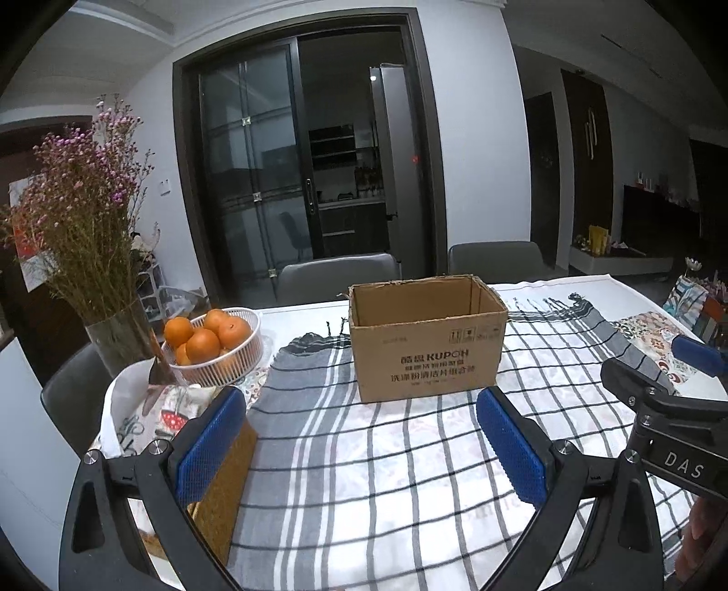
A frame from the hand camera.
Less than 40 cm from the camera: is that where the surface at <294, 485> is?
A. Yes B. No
A
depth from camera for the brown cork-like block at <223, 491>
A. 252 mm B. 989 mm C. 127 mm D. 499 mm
A
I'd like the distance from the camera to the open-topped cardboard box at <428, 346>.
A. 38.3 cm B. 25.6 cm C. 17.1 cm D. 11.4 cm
A
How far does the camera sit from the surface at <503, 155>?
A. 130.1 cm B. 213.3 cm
A
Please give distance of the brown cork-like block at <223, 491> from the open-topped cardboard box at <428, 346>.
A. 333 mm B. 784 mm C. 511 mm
A
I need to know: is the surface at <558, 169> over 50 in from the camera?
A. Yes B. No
A
